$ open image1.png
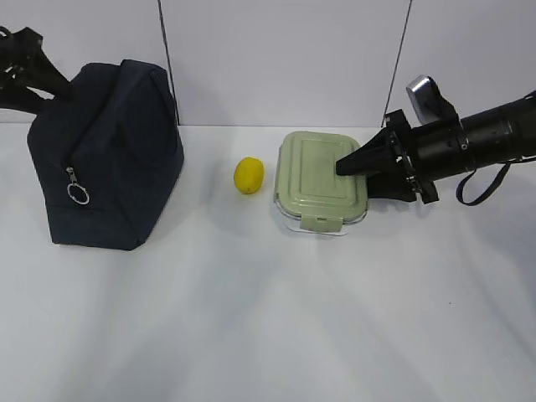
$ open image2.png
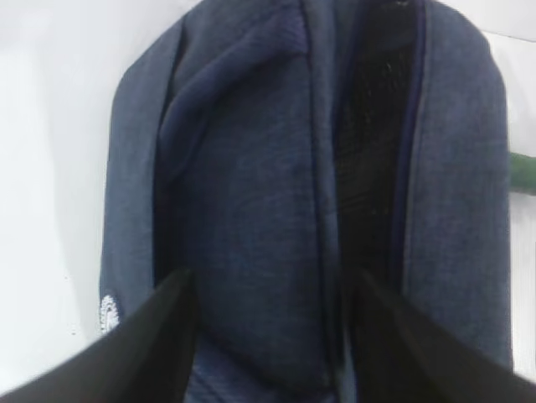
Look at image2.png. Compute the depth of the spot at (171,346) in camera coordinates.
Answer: 93mm
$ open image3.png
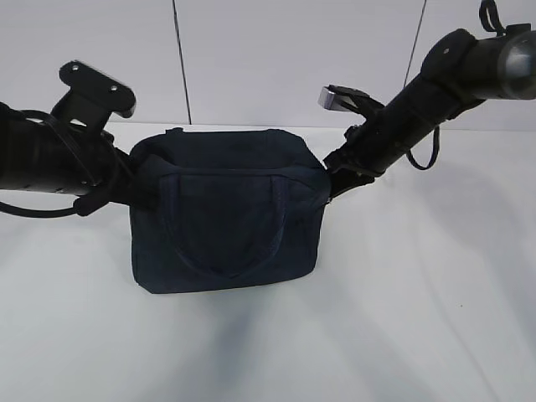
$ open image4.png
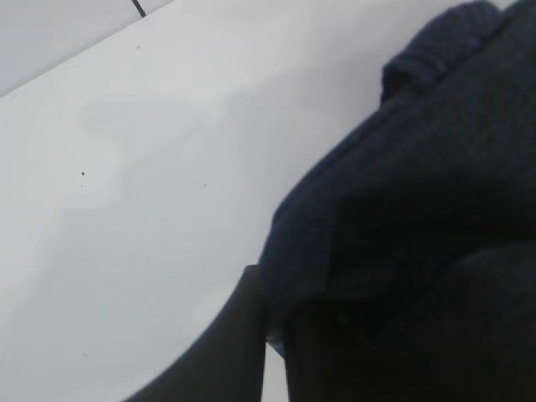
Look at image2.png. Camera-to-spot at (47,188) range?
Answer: 162mm
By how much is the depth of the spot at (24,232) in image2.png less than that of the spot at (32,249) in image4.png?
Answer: 96mm
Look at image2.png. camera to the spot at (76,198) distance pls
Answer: 167mm
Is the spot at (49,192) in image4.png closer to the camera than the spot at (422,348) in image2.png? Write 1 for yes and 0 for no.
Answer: 0
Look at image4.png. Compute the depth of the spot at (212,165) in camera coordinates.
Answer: 259mm
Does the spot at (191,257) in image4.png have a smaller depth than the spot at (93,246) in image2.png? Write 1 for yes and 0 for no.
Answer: 0
